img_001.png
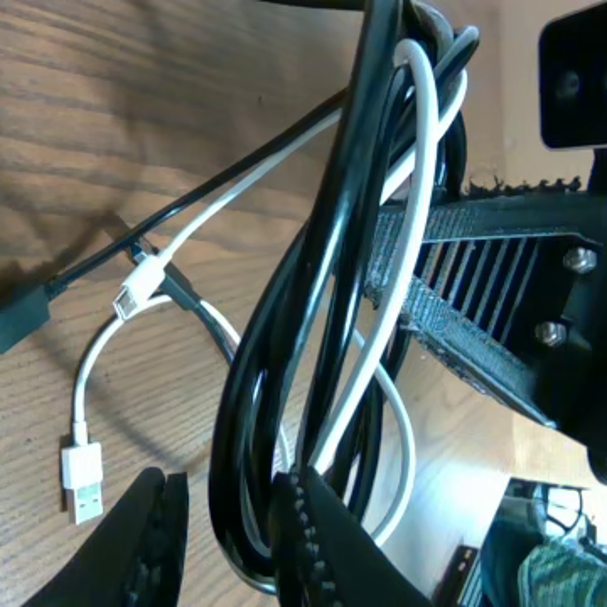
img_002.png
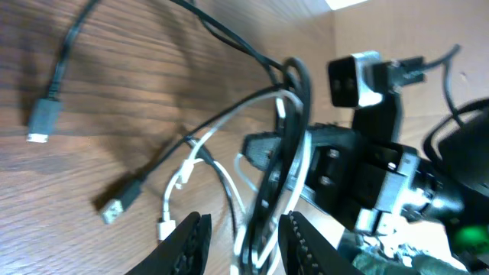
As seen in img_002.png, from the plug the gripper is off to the right.
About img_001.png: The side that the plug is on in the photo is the left.
